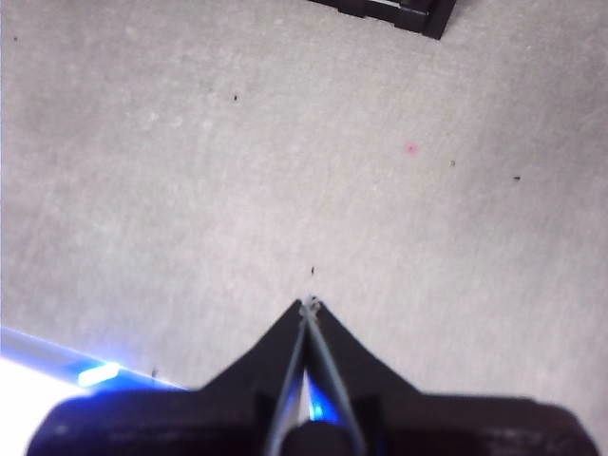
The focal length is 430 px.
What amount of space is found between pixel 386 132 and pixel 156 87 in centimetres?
20.8

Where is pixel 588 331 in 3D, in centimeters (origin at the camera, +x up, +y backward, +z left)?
(-8.5, -34.8, -22.4)

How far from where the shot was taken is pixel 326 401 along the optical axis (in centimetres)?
9.5

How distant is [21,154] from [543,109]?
0.458 m

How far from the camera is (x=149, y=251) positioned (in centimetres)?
37.8

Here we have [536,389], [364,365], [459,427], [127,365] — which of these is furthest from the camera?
[127,365]

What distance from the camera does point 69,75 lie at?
389 millimetres

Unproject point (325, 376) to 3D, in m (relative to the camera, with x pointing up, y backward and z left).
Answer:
(-0.033, -0.095, -0.003)

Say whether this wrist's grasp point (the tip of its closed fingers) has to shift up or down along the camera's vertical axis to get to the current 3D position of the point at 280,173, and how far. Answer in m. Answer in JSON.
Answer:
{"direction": "up", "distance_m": 0.076}

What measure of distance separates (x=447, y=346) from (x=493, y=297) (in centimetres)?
5.5

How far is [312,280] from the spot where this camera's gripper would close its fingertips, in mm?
244

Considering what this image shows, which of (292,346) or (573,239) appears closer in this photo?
(292,346)

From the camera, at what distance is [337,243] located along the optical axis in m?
0.367

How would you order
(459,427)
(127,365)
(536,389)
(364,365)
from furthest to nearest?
(127,365)
(536,389)
(364,365)
(459,427)

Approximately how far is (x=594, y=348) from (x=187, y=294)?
0.340m

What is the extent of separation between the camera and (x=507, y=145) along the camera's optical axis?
358mm

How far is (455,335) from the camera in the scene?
0.356 meters

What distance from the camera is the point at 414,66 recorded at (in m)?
0.368

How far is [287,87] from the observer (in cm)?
37.6

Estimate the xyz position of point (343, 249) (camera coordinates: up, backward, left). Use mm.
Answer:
(-20, -366, -27)

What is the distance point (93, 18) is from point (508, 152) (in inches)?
15.14

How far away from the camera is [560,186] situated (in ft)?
1.161

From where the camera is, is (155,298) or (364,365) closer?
(364,365)

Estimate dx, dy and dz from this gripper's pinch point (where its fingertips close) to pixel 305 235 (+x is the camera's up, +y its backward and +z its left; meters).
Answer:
(0.022, -0.246, 0.006)

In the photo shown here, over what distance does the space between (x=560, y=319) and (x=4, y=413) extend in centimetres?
48.7

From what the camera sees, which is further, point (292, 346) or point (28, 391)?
point (28, 391)

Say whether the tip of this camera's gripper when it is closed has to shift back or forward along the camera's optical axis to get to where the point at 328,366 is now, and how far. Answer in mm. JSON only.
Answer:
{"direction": "back", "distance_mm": 32}
